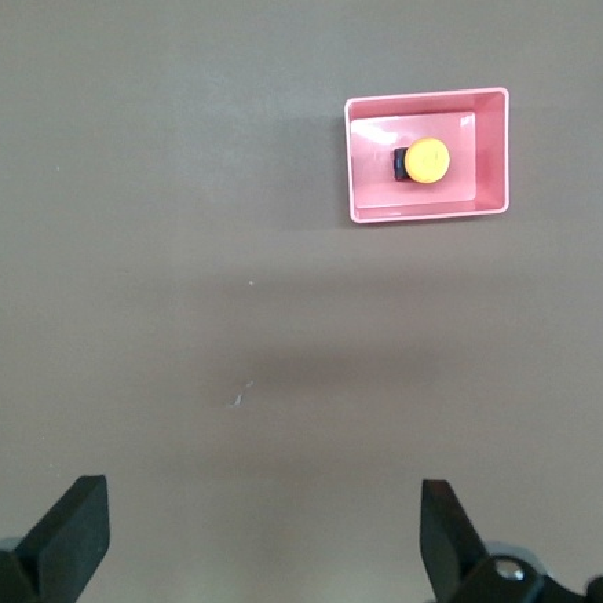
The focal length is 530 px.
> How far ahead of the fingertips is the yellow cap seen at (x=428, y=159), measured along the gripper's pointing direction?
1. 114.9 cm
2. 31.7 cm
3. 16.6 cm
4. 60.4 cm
2. 31.7 cm
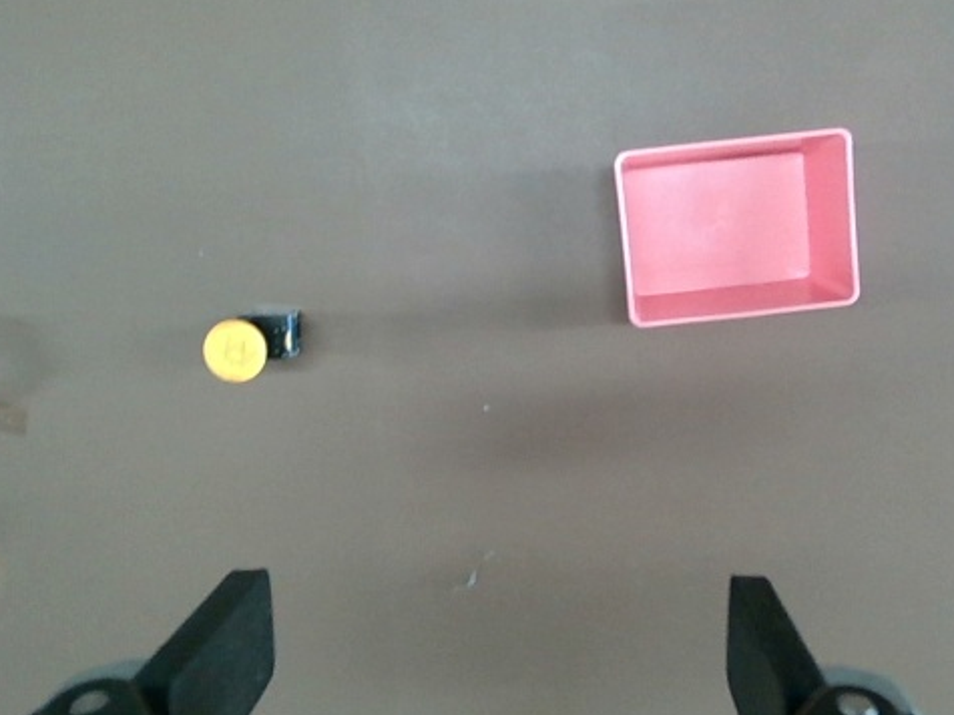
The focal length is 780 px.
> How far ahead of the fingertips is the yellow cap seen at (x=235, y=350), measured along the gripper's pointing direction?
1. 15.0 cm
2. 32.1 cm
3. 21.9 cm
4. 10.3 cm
2. 32.1 cm
